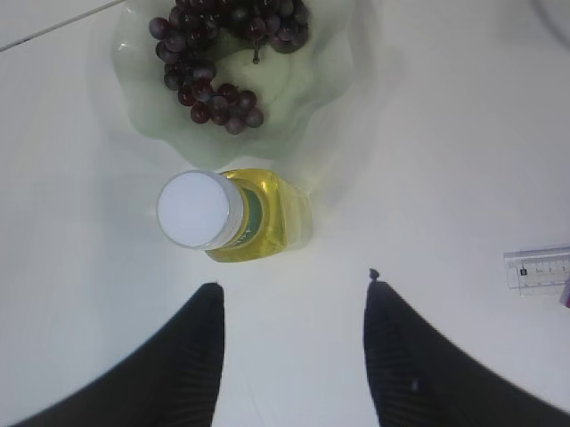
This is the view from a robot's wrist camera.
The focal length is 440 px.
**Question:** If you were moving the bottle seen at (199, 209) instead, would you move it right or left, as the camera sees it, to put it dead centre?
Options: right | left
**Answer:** right

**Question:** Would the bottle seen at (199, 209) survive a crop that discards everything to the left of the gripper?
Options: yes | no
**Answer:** no

